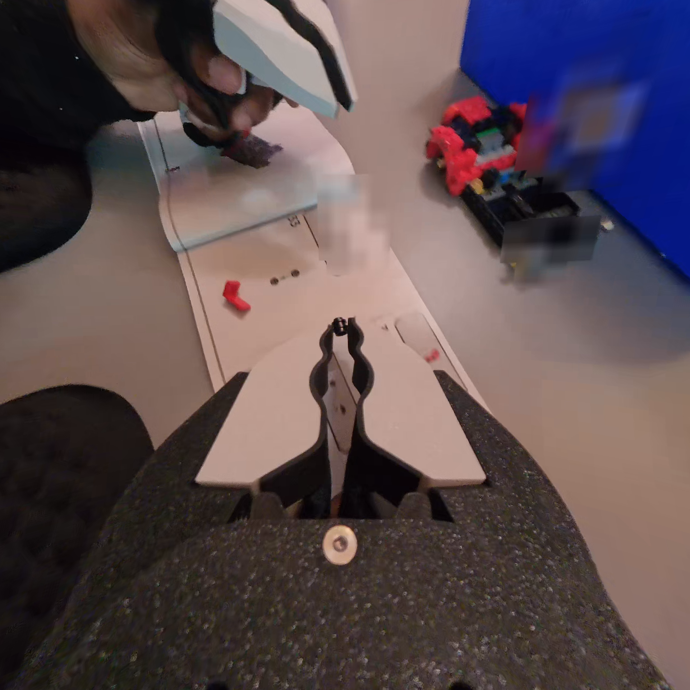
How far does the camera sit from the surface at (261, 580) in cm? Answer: Somewhere near 4.6 centimetres.
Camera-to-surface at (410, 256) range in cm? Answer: Close to 18.5 centimetres.
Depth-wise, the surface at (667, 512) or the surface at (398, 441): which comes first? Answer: The surface at (398, 441), it seems.
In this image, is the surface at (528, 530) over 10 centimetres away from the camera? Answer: No
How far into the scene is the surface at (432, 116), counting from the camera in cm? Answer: 22.9 centimetres, roughly.
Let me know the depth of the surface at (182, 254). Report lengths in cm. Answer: 18.6 centimetres from the camera.
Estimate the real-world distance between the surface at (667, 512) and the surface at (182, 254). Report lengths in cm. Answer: Somewhere around 29.1 centimetres.
